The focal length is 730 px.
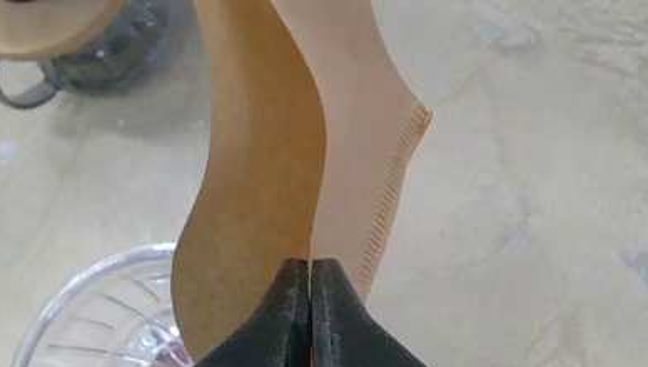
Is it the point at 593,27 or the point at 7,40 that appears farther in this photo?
the point at 593,27

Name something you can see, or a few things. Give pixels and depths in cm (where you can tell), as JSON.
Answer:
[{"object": "tabletop", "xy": [598, 37], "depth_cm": 44.9}, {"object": "glass cup", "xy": [139, 37]}]

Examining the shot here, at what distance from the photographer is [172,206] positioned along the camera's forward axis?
0.465 meters

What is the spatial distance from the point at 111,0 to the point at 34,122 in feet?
0.495

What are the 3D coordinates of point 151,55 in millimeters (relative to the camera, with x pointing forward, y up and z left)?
(468, 82, 112)

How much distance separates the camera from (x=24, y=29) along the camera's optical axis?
38.8cm

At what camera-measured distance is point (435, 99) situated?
1.495ft

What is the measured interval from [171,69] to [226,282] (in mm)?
374

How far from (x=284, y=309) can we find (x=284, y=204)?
0.109ft

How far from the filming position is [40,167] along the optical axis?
487 mm

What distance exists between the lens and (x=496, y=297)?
0.419 meters

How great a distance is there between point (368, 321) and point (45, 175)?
42.5cm

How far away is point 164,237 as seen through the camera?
0.460 m

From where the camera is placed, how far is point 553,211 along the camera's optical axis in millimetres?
427

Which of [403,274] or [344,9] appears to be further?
[403,274]

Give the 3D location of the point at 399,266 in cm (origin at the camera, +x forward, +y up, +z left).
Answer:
(43.2, -4.9, -4.5)

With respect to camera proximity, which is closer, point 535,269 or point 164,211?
point 535,269

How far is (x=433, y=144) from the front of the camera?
0.448 metres
